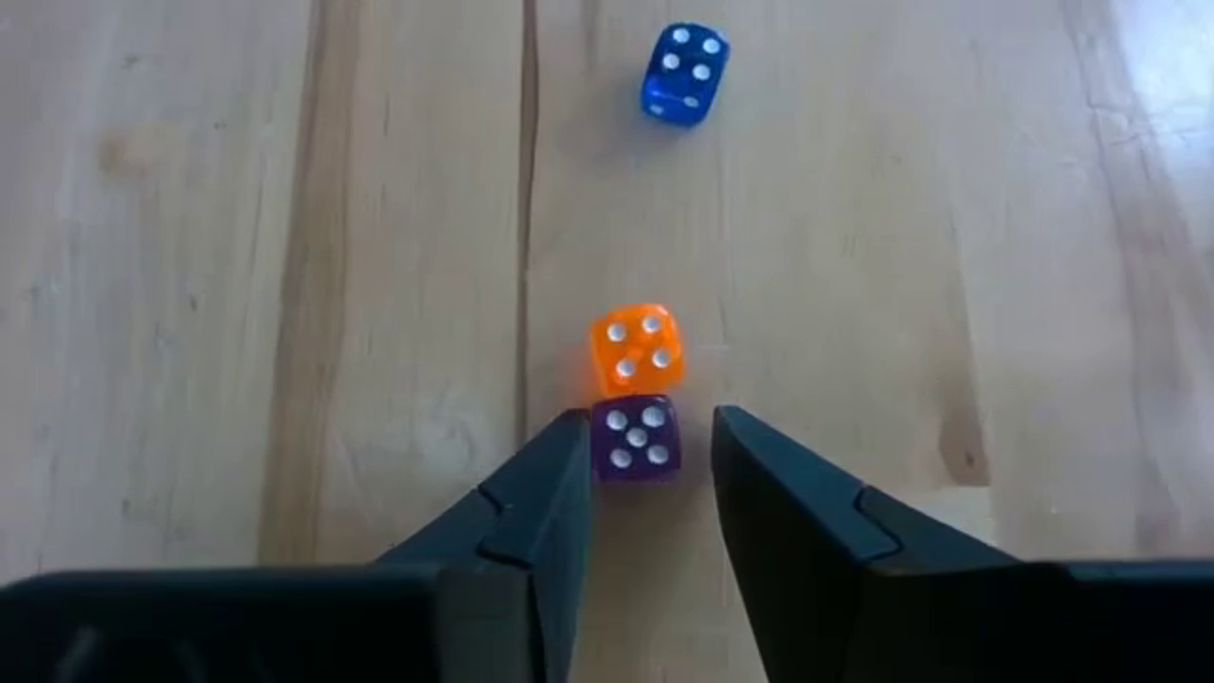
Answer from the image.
| depth to the small purple translucent die at 636,437 | 4 inches. |
| depth at the small orange translucent die at 640,351 | 4 inches. |
